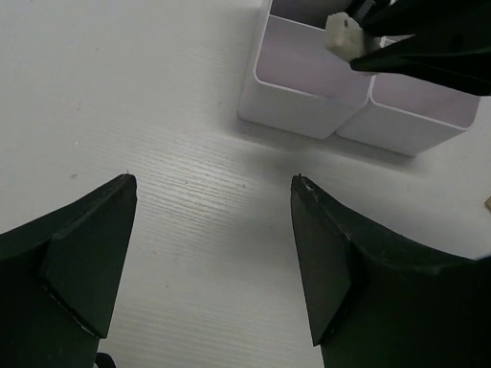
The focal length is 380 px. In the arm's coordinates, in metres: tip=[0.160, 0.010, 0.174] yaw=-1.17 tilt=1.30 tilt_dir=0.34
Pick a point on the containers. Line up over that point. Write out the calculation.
Containers: pixel (302, 96)
Going straight down, the gripper lands at: (177, 243)
Error right in the image ≈ 0.086 m
Error up in the image ≈ 0.105 m
Image right, in the arm's axes = (cos(yaw), sin(yaw)) = (cos(-1.17), sin(-1.17)) = (0.390, -0.921)
Image up, in the arm's axes = (-sin(yaw), cos(yaw)) = (0.921, 0.390)
Move = error right · image right + error up · image up = 0.086 · (0.390, -0.921) + 0.105 · (0.921, 0.390) = (0.130, -0.038) m
Goal = tip + move = (0.160, 0.010) + (0.130, -0.038) = (0.290, -0.028) m
Length of the move = √(0.130² + (-0.038)²) = 0.135 m
Lined up before moving (within 0.02 m)? 0.135 ≥ 0.02, so no
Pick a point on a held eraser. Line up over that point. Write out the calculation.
Held eraser: pixel (339, 34)
Going straight down, the gripper lands at: (177, 243)
Error right in the image ≈ 0.075 m
Error up in the image ≈ 0.098 m
Image right, in the arm's axes = (cos(yaw), sin(yaw)) = (cos(-1.17), sin(-1.17)) = (0.390, -0.921)
Image up, in the arm's axes = (-sin(yaw), cos(yaw)) = (0.921, 0.390)
Move = error right · image right + error up · image up = 0.075 · (0.390, -0.921) + 0.098 · (0.921, 0.390) = (0.120, -0.031) m
Goal = tip + move = (0.160, 0.010) + (0.120, -0.031) = (0.280, -0.021) m
Length of the move = √(0.120² + (-0.031)²) = 0.124 m
Lined up before moving (within 0.02 m)? 0.124 ≥ 0.02, so no
